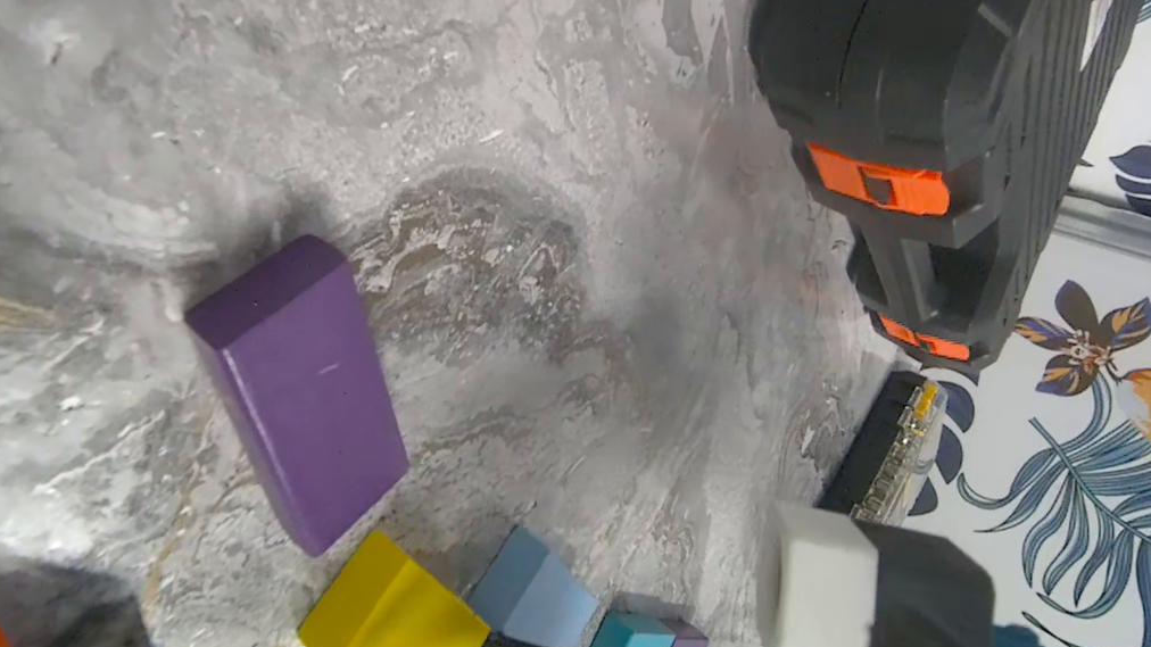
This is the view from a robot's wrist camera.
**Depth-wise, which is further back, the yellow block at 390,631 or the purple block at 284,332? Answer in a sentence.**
Of the yellow block at 390,631 and the purple block at 284,332, the one sitting further away is the yellow block.

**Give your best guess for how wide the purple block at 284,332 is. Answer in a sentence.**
A grasp on the purple block at 284,332 requires a jaw opening of about 30 mm.

